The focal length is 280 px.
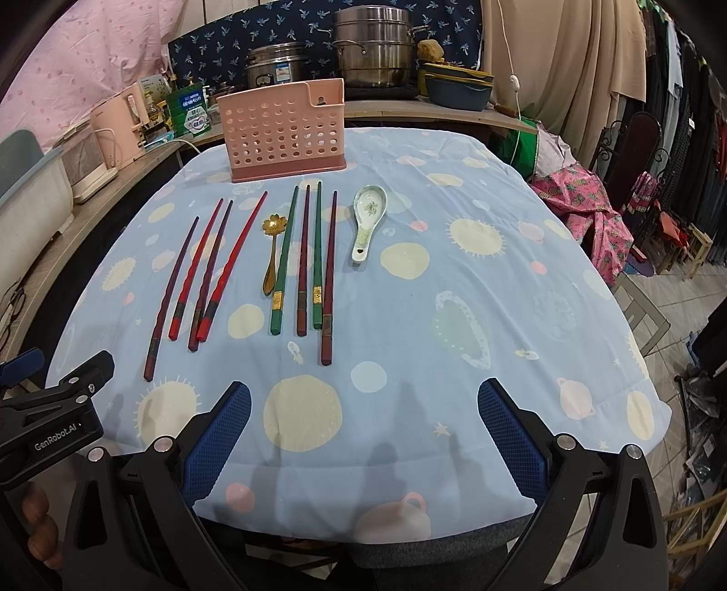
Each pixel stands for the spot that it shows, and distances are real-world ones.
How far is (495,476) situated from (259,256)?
27.6 cm

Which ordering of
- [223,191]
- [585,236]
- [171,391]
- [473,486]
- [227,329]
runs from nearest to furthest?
[473,486], [171,391], [227,329], [223,191], [585,236]

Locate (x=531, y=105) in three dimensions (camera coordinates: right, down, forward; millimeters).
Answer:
(771, -927, 886)

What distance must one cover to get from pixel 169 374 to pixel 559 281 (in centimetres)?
37.2

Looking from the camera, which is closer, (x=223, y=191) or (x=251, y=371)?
(x=251, y=371)

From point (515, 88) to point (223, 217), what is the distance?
97.6cm

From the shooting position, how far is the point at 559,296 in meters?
0.228

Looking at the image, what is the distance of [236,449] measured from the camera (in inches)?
5.85

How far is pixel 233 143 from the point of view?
1.106ft

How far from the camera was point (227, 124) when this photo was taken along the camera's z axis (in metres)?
0.311

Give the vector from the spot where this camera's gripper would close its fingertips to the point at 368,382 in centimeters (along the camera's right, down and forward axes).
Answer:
(0.1, 1.4, 5.3)

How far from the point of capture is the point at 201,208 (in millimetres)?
340

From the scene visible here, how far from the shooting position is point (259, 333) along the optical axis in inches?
8.19

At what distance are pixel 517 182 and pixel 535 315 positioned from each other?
294 millimetres

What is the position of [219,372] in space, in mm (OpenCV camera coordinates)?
(-109, 49, 186)

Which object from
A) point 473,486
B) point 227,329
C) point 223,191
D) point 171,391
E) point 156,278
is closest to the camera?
point 473,486

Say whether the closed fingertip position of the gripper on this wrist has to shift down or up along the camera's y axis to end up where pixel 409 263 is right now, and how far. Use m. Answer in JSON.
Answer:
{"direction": "up", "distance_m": 0.075}

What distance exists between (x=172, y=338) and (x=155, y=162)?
0.572 meters

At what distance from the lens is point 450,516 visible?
0.123 metres

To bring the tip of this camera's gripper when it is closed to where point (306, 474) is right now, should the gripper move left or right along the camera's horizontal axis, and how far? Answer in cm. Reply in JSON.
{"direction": "left", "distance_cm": 3.6}

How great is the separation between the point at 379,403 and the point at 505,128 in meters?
1.005

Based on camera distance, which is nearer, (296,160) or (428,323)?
(428,323)

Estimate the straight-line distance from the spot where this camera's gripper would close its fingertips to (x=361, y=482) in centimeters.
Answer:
6.6

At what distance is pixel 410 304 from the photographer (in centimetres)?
22.5

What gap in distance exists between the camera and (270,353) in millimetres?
197

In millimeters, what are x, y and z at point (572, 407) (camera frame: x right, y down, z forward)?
(156, 77, 160)

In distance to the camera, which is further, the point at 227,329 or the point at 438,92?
the point at 438,92
